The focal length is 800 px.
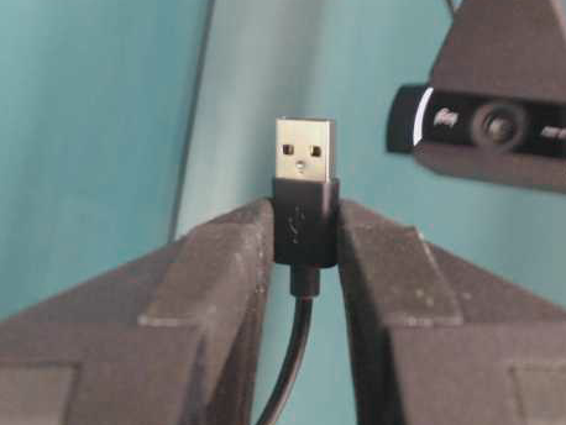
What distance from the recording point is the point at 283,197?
0.159 m

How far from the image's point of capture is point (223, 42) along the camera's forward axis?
1.762ft

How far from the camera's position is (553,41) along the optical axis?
0.242 meters

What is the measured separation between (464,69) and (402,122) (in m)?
0.031

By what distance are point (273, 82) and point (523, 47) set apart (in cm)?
29.4

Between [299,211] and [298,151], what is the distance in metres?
0.012

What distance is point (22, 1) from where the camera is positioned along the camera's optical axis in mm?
394

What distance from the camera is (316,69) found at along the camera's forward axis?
528 millimetres

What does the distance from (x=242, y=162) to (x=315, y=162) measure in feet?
1.234

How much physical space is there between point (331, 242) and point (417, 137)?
0.128 metres

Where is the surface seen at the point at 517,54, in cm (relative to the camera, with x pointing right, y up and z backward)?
(7.4, 5.0, -25.1)

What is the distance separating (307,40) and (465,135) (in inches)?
11.06

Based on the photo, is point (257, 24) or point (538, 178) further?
point (257, 24)

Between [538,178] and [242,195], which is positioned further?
[242,195]

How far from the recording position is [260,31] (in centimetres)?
53.1

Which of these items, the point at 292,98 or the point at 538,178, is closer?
the point at 538,178

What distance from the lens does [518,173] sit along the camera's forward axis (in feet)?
0.822

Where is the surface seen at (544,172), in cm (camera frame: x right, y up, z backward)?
(8.0, 1.2, -24.3)

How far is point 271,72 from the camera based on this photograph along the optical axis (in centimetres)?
53.0

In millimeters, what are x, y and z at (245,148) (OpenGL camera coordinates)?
(-25, 42, -532)

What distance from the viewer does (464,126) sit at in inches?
10.41
